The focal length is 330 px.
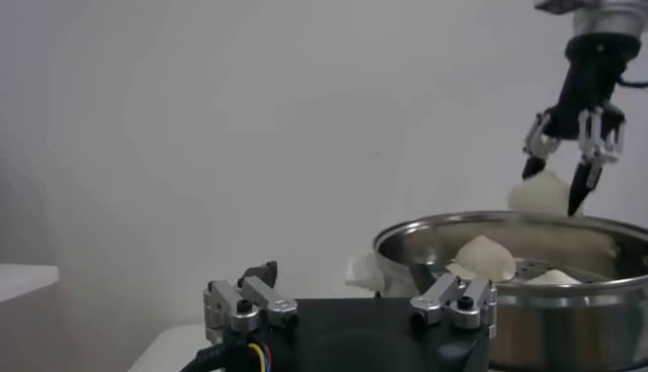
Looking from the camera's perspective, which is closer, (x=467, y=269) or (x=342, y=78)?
(x=467, y=269)

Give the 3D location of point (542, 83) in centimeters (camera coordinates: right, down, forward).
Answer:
(44.5, -21.9, 68.1)

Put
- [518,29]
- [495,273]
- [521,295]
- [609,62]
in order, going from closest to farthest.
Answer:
[521,295] < [609,62] < [495,273] < [518,29]

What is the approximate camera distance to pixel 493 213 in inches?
19.68

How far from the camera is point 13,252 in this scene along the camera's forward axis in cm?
69.8

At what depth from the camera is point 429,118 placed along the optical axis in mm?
685

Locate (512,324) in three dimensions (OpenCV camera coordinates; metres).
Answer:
(0.143, 0.105, 0.254)

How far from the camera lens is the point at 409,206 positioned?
708mm

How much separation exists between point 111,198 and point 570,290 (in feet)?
2.540

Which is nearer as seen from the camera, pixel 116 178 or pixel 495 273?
pixel 495 273

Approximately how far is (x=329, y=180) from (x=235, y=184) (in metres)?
0.196

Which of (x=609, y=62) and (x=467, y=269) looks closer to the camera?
(x=609, y=62)

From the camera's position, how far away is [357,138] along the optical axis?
2.251 ft

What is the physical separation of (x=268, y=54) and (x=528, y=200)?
1.725ft

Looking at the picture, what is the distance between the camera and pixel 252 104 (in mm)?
672

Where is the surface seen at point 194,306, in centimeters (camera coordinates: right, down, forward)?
(-28.9, 25.7, 72.3)

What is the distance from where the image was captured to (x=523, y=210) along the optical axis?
40.9 cm

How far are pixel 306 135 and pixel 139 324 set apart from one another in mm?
554

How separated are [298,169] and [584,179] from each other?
1.567 ft

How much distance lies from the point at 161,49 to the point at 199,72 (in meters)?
0.087

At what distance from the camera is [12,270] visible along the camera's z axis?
1.568ft

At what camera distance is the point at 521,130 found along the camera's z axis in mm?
694

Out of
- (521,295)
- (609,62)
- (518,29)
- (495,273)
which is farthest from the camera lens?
(518,29)
